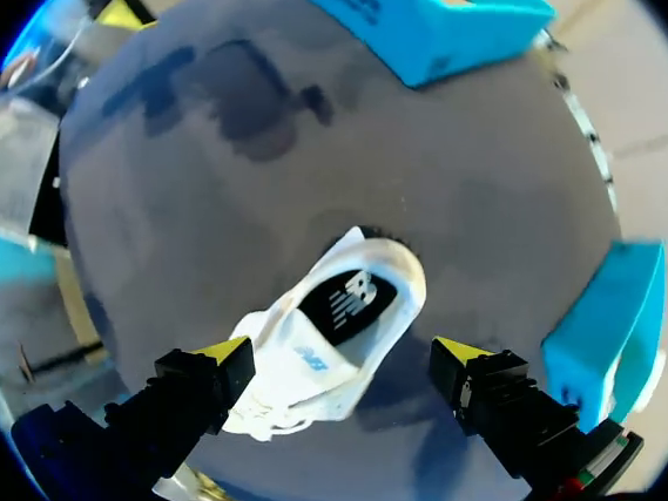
The camera sees the insole near (x=349, y=305) at a depth of nine inches.
The image puts the spot at (x=498, y=178) at a depth of ten inches.
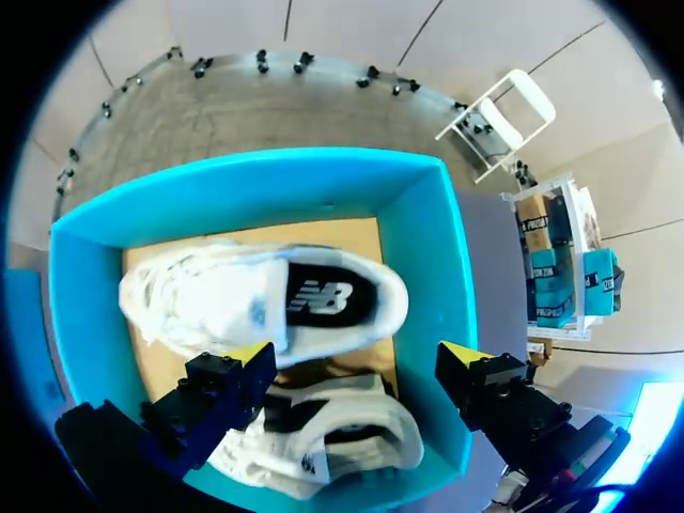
The camera sees the shoebox near (x=454, y=268) at a depth of six inches.
The image puts the spot at (x=397, y=235) at a depth of nine inches.
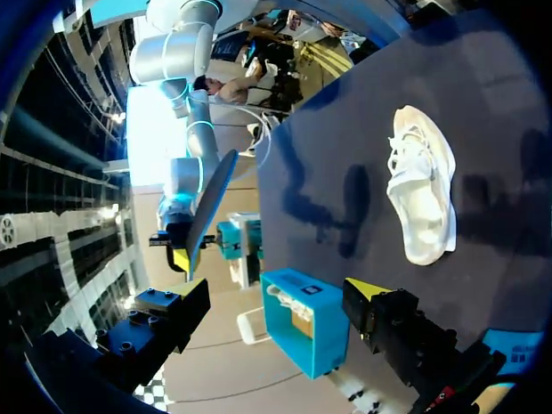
The camera sees the shoe near (x=423, y=199) at a depth of nine inches.
The image puts the spot at (x=131, y=283) at a depth of one hundred seventy-three inches.
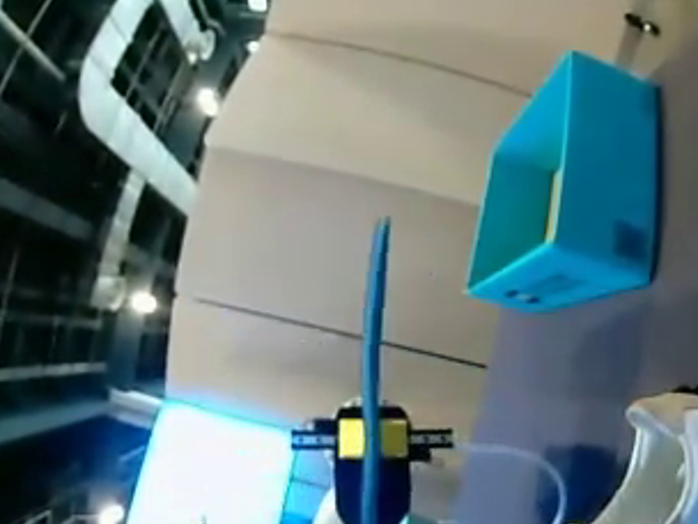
The camera sees the spot at (x=322, y=311) at a depth of eighty-one inches.
The image puts the spot at (x=70, y=145) at a depth of one hundred eighty-seven inches.
